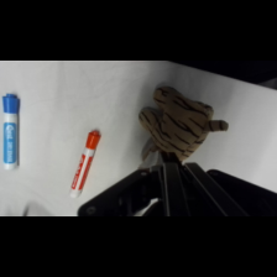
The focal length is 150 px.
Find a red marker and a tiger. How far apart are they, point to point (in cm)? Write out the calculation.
Red marker: at (84, 162), depth ≈ 24.1 cm
Tiger: at (177, 124), depth ≈ 19.3 cm
Difference across the image ≈ 14.8 cm
Depth difference = 24.1 − 19.3 = 4.8 cm
Total distance = √(difference across the image² + depth difference²) = √(14.8² + 4.8²) = 15.6 cm
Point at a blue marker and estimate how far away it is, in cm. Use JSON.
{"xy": [10, 130], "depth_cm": 23.6}
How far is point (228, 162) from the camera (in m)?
0.25
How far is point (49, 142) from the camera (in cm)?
25.2
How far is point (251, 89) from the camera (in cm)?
22.7
